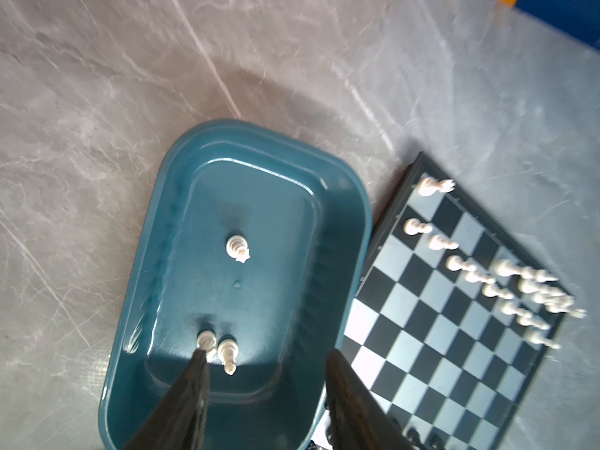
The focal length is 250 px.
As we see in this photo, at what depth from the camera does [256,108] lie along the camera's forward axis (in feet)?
0.77

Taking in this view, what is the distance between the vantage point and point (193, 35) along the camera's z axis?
0.21m

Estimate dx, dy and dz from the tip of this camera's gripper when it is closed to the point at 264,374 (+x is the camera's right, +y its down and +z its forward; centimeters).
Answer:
(-2.5, 9.4, 16.6)

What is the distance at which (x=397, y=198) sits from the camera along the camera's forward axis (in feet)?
0.91

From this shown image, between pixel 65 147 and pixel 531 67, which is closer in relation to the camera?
pixel 65 147

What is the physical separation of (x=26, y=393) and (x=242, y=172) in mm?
256

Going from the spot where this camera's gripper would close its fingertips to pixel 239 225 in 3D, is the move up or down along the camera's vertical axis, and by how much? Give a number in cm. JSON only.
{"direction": "up", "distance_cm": 4.9}

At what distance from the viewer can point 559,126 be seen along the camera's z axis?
0.39 m

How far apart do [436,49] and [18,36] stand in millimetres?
395

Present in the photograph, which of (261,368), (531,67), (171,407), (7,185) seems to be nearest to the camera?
(171,407)

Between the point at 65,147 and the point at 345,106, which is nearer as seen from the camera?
the point at 65,147

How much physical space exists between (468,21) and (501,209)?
0.22 meters

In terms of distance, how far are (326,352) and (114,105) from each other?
0.26 meters

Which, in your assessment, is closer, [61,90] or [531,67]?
[61,90]

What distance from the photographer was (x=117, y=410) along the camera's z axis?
16.8 centimetres

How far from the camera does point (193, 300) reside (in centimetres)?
22.7

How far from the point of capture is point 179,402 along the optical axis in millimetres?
66

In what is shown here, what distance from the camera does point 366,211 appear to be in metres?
0.21

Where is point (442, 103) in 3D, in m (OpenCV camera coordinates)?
(0.162, -0.131, 0.313)

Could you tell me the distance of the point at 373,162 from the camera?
28.7cm

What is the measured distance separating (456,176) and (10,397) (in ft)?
1.62

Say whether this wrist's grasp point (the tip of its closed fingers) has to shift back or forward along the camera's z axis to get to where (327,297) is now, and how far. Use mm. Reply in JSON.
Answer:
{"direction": "forward", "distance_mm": 142}

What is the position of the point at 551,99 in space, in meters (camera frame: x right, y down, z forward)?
(0.326, -0.155, 0.376)

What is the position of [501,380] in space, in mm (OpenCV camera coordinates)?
(255, 186, 364)

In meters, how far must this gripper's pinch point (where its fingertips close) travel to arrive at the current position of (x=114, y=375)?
0.13

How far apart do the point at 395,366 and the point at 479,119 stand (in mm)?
292

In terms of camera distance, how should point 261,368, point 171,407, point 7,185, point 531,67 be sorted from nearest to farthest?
point 171,407, point 7,185, point 261,368, point 531,67
